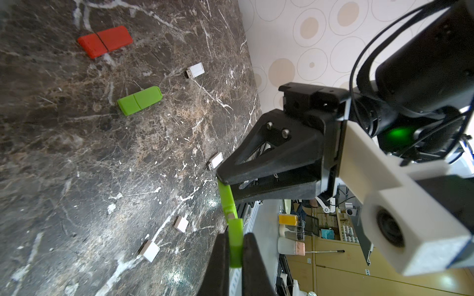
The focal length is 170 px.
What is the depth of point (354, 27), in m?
0.53
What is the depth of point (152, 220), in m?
0.21
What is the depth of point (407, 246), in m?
0.07
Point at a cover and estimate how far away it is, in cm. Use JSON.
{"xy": [236, 228], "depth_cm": 9.4}
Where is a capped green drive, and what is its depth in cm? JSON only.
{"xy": [140, 100], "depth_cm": 19.9}
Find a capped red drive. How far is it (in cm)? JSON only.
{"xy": [105, 41], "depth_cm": 17.0}
